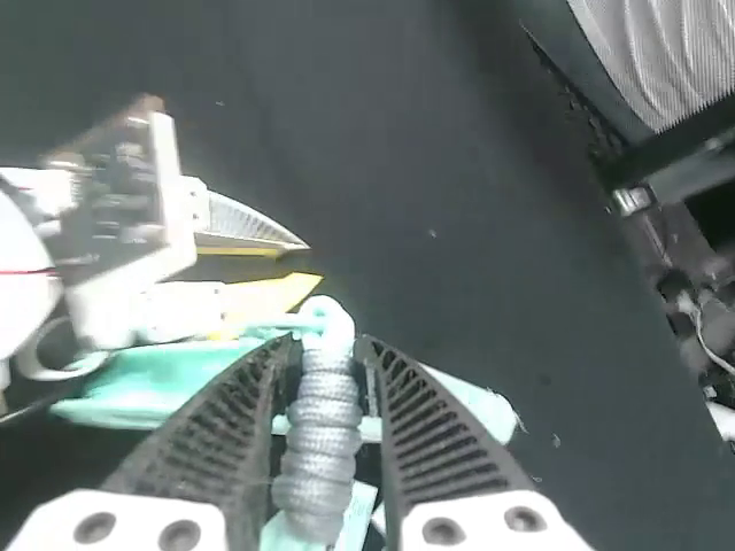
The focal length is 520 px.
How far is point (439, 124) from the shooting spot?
45.5 centimetres

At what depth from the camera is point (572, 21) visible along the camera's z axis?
22.46 inches

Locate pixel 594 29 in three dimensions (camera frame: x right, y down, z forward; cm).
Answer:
(24.6, -25.2, 55.2)

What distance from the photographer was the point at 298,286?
266mm

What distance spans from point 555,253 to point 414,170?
0.477 ft

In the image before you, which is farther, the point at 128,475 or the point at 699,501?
the point at 699,501

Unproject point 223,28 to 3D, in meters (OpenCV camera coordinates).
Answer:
(-0.108, -0.188, 0.410)

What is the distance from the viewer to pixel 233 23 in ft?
1.360

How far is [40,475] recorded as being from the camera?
28.6 cm

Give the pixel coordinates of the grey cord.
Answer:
[316,426]

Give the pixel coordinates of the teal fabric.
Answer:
(151,385)

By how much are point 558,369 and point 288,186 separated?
0.855 ft

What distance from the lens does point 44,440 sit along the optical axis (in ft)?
0.938

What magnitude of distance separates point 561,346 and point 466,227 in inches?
4.91

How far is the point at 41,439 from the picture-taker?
11.24 inches

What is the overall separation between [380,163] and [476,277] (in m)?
0.121

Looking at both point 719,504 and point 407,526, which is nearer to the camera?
point 407,526

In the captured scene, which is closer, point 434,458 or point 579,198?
point 434,458

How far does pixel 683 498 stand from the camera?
1.410ft
